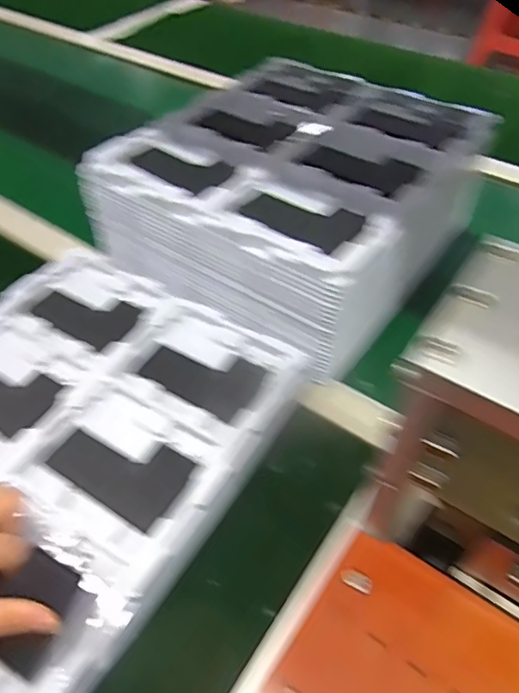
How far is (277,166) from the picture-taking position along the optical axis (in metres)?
0.485

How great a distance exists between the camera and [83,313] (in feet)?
2.278

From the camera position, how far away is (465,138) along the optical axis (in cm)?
51.2

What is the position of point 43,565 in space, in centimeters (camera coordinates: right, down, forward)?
(-12.9, 13.1, 30.9)

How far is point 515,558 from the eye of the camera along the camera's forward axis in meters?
0.227

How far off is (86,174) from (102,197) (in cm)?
2.6

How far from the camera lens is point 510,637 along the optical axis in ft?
0.759

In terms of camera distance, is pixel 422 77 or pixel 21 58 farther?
pixel 21 58

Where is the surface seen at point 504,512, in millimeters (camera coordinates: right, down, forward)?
(94, 64, 199)

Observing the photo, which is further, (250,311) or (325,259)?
(250,311)

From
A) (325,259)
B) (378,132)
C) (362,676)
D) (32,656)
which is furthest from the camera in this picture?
(378,132)

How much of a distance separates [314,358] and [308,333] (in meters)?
0.021

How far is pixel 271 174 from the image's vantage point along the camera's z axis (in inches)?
18.59

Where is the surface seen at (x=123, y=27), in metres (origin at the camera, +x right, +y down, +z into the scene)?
(-0.273, -0.637, 1.036)

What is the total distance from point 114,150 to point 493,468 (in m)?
0.441

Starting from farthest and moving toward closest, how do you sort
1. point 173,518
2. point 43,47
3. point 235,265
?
point 43,47 > point 235,265 > point 173,518

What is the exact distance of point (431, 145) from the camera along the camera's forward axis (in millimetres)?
498

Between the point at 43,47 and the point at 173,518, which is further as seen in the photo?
the point at 43,47

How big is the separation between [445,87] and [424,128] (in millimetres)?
517

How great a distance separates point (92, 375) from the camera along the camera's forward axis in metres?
0.435

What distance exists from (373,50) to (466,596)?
1036 millimetres

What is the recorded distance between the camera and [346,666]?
0.762 ft

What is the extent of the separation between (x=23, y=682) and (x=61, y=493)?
0.115 m
